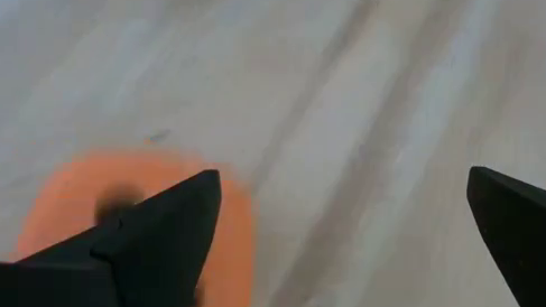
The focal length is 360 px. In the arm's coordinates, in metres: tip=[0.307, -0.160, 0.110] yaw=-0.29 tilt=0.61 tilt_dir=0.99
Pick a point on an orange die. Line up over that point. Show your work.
Orange die: at (58, 225)
Where the gripper would land: (287, 193)
Gap right in the picture ≈ -0.126 m
Gap up in the picture ≈ -0.018 m
Picture right, in the arm's axes = (cos(yaw), sin(yaw)) = (cos(-0.29), sin(-0.29)) = (0.958, -0.286)
Picture up, in the arm's axes = (-sin(yaw), cos(yaw)) = (0.286, 0.958)
Move = gap right × picture right + gap up × picture up = -0.126 × (0.958, -0.286) + (-0.018) × (0.286, 0.958) = (-0.126, 0.019) m
New position = tip + move = (0.307, -0.160) + (-0.126, 0.019) = (0.181, -0.141) m
Length of the move = √((-0.126)² + 0.019²) = 0.127 m
Lined up before the move (within 0.02 m)? 0.127 ≥ 0.02, so no
